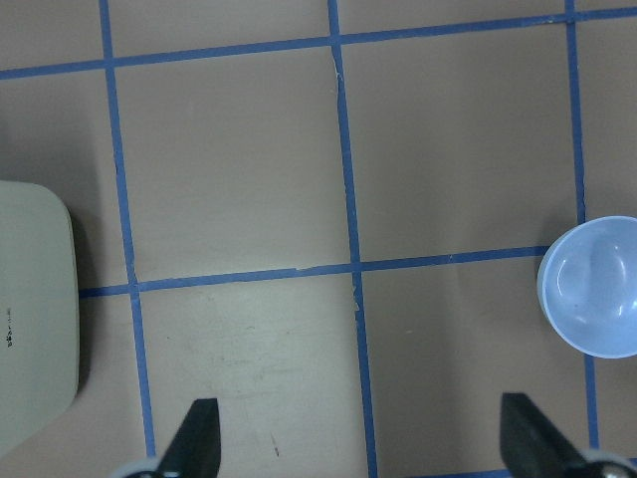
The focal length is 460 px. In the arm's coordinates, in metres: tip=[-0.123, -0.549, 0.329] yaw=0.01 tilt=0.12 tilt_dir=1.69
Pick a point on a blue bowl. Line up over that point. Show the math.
Blue bowl: at (587, 278)
Where the gripper would land: (339, 295)
Gap right in the image ≈ 0.259 m
Gap up in the image ≈ 0.014 m
Image right, in the arm's axes = (cos(yaw), sin(yaw)) = (cos(0.01), sin(0.01)) = (1.000, 0.010)
Image up, in the arm's axes = (-sin(yaw), cos(yaw)) = (-0.010, 1.000)
Move = gap right × image right + gap up × image up = 0.259 × (1.000, 0.010) + 0.014 × (-0.010, 1.000) = (0.259, 0.017) m
New position = tip + move = (-0.123, -0.549) + (0.259, 0.017) = (0.136, -0.532) m
Length of the move = √(0.259² + 0.017²) = 0.260 m
Lined up before moving (within 0.02 m)? 0.260 ≥ 0.02, so no
